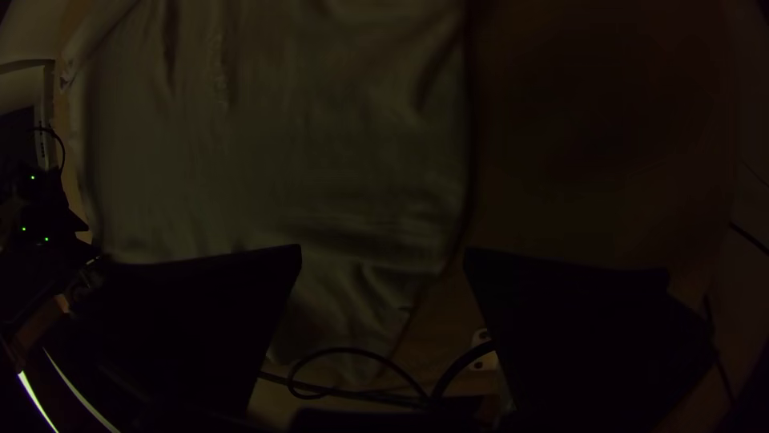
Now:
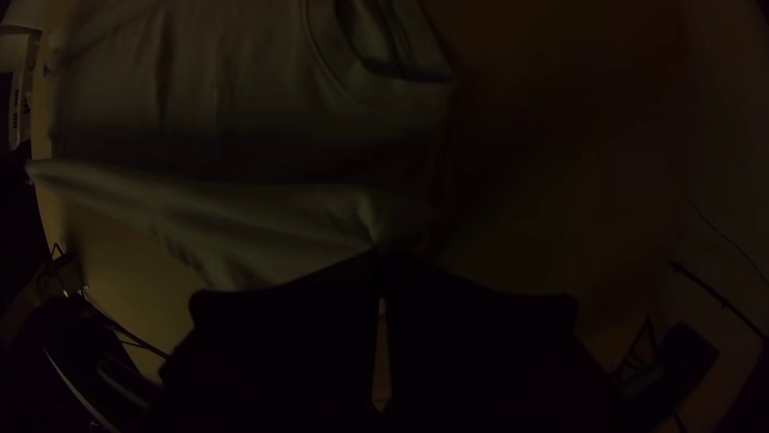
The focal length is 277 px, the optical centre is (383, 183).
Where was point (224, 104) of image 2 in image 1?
[230, 45]
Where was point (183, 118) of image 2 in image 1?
[191, 71]
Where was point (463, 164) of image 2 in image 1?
[500, 58]
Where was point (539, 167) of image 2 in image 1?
[587, 60]
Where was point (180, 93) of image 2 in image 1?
[188, 49]
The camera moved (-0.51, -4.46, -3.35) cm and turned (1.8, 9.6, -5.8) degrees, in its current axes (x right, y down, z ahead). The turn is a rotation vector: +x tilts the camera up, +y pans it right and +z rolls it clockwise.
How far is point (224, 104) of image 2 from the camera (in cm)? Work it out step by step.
In image 1: (230, 45)
Lens distortion: too large to triangulate
Estimated depth ≈ 16.7 cm
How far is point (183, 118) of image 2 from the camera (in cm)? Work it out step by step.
In image 1: (191, 71)
Lens distortion: too large to triangulate
Estimated depth ≈ 17.1 cm
